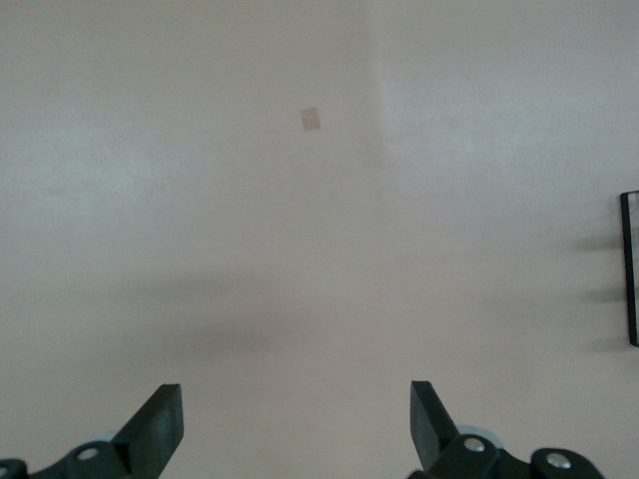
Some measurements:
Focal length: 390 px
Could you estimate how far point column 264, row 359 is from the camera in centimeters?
58.4 centimeters
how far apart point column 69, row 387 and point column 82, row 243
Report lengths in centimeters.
23.0 centimeters
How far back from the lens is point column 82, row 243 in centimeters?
57.4 centimeters
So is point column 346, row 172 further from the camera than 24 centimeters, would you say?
Yes
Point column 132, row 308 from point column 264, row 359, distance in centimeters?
21.4 centimeters
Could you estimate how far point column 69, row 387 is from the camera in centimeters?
60.1 centimeters
